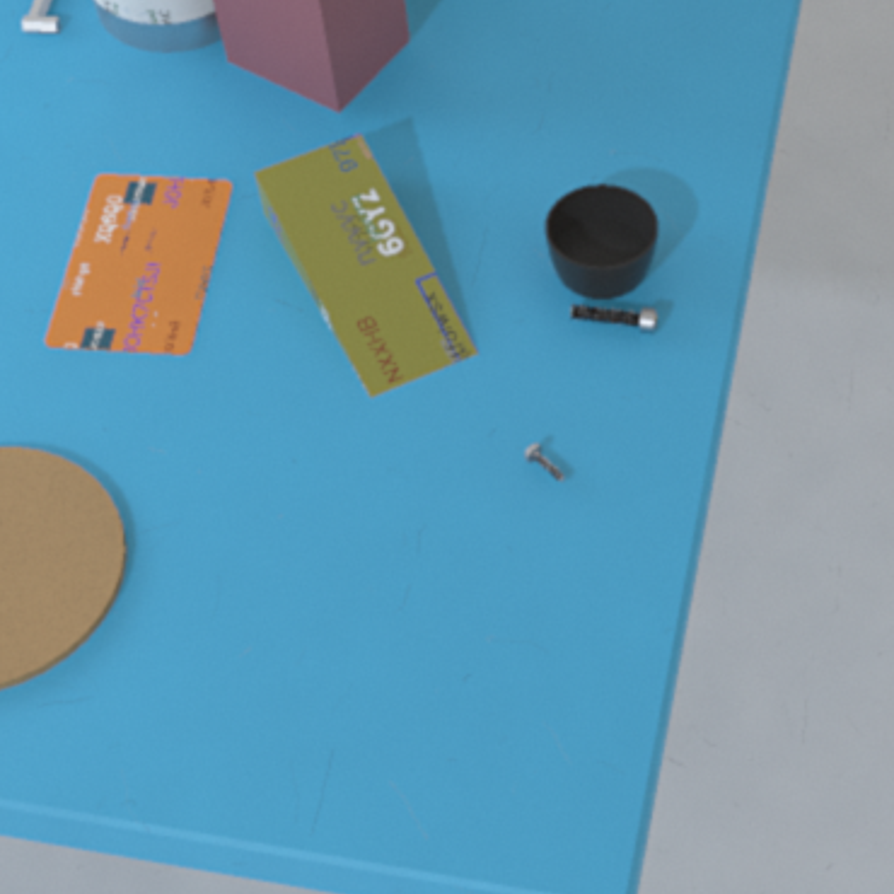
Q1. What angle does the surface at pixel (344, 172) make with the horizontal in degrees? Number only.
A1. 13

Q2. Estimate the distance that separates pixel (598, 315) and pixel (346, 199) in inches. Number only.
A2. 4

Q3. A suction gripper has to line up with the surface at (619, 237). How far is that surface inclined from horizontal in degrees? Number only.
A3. 1

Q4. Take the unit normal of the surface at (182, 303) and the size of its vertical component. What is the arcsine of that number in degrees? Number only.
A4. 90

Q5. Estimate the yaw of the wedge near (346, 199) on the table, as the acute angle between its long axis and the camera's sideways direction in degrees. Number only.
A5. 65

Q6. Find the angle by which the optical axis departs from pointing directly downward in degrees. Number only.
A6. 36

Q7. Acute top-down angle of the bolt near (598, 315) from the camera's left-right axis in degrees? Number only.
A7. 12

